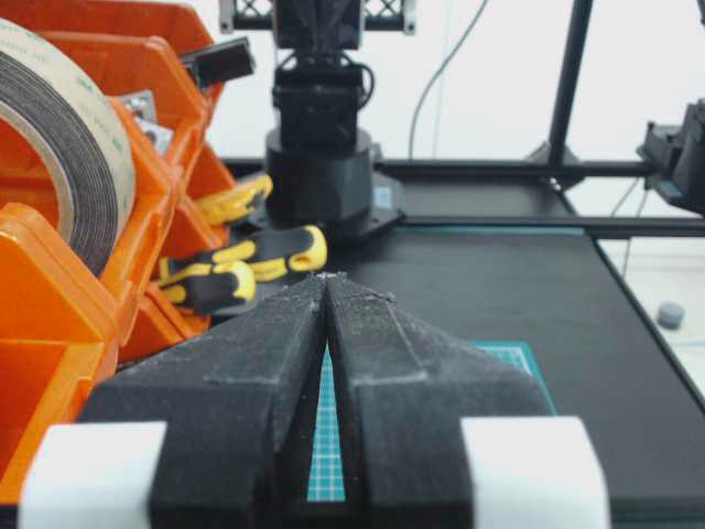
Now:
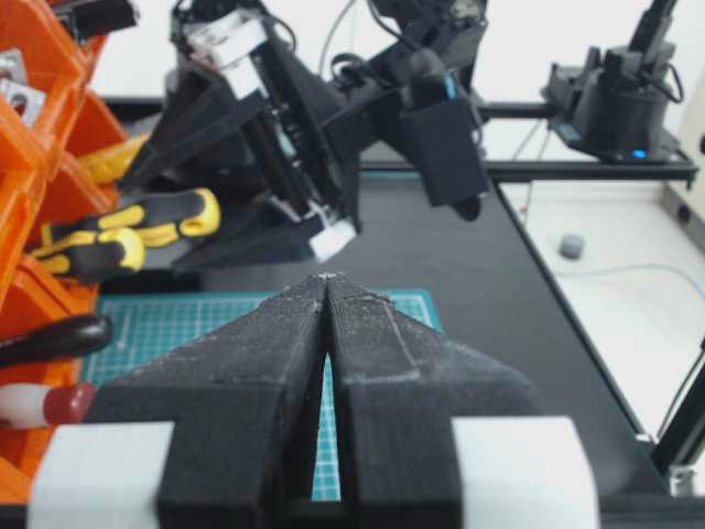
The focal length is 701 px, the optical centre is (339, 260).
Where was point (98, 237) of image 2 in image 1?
[213, 269]
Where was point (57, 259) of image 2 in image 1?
[175, 289]
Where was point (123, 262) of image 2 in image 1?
[236, 293]
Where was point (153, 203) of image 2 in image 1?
[263, 239]
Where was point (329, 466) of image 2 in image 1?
hidden
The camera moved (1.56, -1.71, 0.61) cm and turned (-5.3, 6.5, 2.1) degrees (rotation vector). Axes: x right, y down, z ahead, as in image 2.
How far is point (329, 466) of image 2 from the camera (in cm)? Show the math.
In image 1: hidden, so can't triangulate
Depth ≈ 44.1 cm
